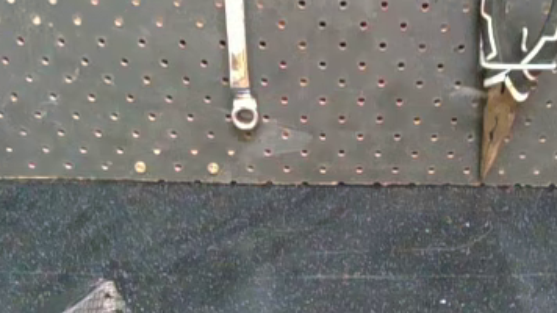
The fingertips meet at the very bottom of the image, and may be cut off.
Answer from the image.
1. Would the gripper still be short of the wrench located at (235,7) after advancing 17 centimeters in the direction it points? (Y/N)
Y
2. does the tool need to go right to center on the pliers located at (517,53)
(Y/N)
Y
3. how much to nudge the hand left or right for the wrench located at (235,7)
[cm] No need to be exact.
Left 9 centimeters
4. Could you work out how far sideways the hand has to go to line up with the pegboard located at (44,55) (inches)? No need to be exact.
Left 9 inches
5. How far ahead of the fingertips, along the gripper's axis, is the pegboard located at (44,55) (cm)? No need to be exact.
23 centimeters
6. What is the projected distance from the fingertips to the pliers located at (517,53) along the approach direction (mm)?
258 millimeters
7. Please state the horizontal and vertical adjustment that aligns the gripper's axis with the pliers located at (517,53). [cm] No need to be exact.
Right 9 centimeters, then down 4 centimeters
